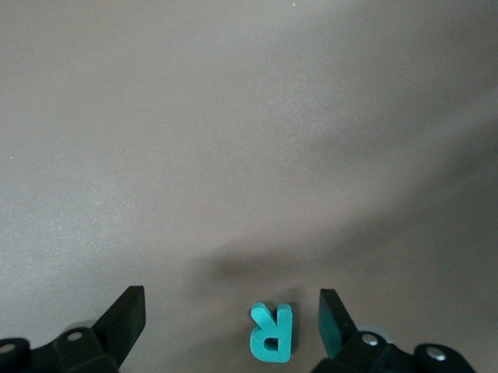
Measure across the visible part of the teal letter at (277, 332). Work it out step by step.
True size: about 2.4 cm
Edge pixels: (252, 332), (291, 333)
Apparent size = sqrt((291 - 252)^2 + (333 - 332)^2) = 39 px
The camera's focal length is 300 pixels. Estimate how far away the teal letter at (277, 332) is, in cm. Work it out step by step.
Distance = focal length * true size / apparent size = 300 * 2.4 / 39 = 18.5 cm
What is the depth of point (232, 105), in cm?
18.6
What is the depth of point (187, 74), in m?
0.186
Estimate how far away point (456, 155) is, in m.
0.188
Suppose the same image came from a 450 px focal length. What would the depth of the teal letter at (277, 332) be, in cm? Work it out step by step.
Distance = focal length * true size / apparent size = 450 * 2.4 / 39 = 27.7 cm
